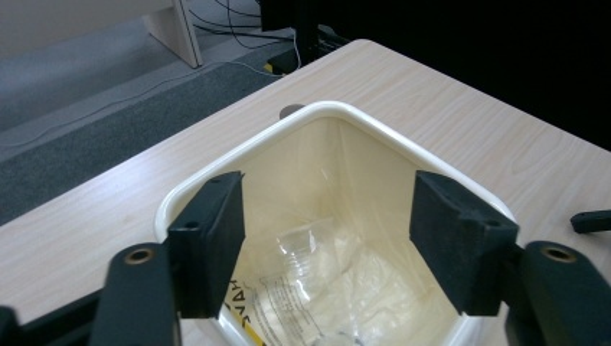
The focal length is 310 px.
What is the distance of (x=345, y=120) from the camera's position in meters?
0.230

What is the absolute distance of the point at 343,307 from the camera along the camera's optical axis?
278mm

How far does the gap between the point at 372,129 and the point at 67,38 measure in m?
1.503

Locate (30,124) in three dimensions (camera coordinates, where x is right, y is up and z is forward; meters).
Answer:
(-1.236, 0.219, 1.397)

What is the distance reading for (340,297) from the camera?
11.13 inches

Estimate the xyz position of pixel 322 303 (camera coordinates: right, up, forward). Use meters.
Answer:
(0.015, -0.117, 0.280)

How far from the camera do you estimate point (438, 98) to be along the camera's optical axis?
1.560 feet

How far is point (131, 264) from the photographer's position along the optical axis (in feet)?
0.207

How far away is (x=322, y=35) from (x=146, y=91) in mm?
945

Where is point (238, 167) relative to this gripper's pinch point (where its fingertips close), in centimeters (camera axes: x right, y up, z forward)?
(-5.3, 1.1, 8.9)

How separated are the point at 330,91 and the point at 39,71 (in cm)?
190.9

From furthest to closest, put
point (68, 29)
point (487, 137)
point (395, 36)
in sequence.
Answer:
point (68, 29) > point (395, 36) > point (487, 137)

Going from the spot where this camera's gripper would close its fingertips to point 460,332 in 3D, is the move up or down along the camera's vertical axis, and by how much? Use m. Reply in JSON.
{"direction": "down", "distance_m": 0.063}

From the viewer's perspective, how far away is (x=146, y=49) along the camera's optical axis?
1799mm

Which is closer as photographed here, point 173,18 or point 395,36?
point 395,36

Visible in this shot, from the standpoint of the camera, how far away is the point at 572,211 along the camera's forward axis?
352 mm

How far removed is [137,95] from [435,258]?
5.690 feet

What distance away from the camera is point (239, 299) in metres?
0.276

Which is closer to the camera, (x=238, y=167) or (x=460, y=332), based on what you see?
(x=460, y=332)

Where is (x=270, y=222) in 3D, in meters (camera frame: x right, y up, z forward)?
(-0.030, -0.042, 0.267)

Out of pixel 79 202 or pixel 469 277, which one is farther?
pixel 79 202

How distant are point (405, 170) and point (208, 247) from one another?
0.173 m

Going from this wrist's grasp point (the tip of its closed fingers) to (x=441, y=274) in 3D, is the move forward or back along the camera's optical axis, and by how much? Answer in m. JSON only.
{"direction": "back", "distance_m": 0.024}

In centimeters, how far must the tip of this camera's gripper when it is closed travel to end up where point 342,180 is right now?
16.9

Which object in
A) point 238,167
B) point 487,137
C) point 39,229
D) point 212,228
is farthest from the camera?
point 487,137

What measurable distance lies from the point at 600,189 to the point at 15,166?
1755 mm

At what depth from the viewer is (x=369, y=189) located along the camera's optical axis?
0.260 metres
